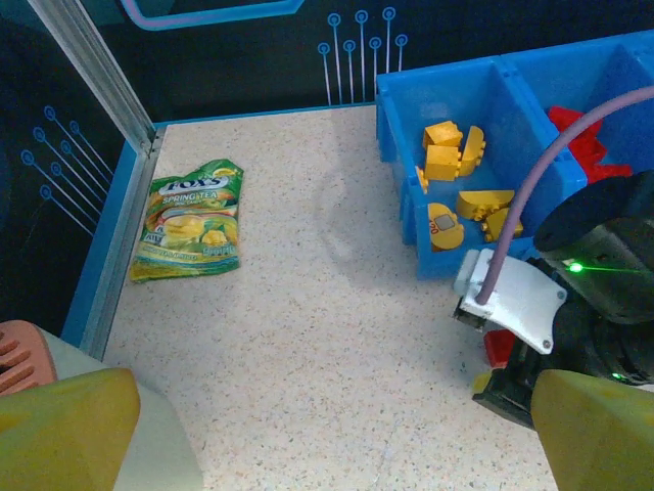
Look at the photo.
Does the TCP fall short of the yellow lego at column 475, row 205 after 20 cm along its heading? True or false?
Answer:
true
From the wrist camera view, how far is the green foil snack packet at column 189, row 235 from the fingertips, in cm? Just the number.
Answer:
43.4
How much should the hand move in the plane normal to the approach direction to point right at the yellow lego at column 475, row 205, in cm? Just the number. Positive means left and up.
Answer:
(-16.5, -9.6)
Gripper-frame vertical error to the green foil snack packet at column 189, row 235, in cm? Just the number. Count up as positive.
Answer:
-14.0
